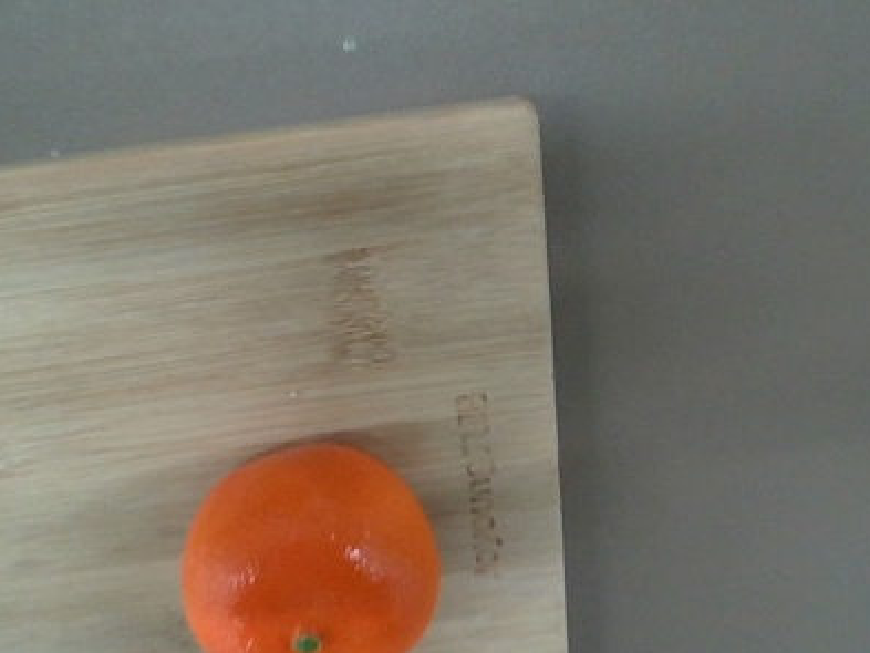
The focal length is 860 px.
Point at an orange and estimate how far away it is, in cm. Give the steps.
Location: (311, 563)
Edges: (200, 645), (417, 500)
Apparent span = sqrt((417 - 200)^2 + (645 - 500)^2) = 261 px
Real span ≈ 7.3 cm
Distance = focal length * real span / apparent span = 860 * 7.3 / 261 = 24.1 cm
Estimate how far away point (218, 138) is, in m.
0.24
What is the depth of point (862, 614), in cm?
33.1
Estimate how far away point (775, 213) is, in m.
0.26
